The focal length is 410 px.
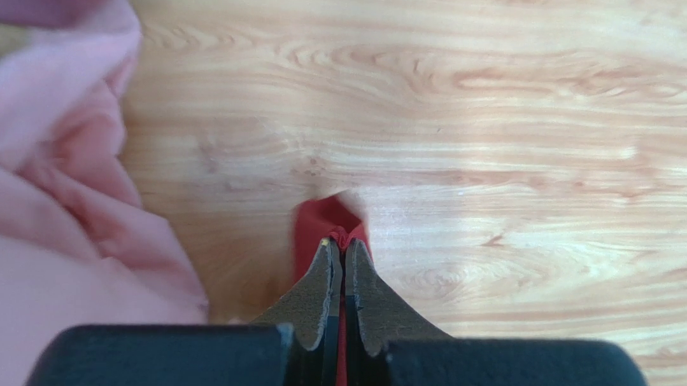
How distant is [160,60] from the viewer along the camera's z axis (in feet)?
1.141

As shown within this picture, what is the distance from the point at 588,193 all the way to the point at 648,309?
0.494 ft

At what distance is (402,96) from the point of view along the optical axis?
385 millimetres

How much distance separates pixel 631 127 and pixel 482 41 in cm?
18.8

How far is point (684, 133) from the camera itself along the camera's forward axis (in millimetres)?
439

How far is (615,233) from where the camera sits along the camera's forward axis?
43.0cm

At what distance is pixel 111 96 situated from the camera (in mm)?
326

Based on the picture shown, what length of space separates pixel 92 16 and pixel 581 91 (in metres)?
0.450

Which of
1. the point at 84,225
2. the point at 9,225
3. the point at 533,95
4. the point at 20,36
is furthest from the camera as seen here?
the point at 533,95

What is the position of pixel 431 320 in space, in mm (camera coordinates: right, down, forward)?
(85, 124, 400)

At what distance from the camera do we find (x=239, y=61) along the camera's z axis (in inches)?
14.14

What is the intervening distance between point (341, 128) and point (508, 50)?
183mm

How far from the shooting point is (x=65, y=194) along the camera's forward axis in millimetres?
302

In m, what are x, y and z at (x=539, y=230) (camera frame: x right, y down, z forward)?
(0.198, 0.038, 0.415)

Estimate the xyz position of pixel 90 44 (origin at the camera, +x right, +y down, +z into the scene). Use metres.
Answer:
(-0.190, -0.111, 0.310)

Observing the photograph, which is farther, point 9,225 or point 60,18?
point 60,18

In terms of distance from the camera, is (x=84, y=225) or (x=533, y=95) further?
(x=533, y=95)

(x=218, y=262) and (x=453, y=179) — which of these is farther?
(x=453, y=179)

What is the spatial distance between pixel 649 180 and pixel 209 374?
52.6cm

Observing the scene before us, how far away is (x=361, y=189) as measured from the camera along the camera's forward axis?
0.382m

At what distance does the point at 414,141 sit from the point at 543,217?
0.512 feet

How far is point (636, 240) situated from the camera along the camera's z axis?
17.10 inches

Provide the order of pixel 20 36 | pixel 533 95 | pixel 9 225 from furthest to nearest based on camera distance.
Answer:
1. pixel 533 95
2. pixel 20 36
3. pixel 9 225
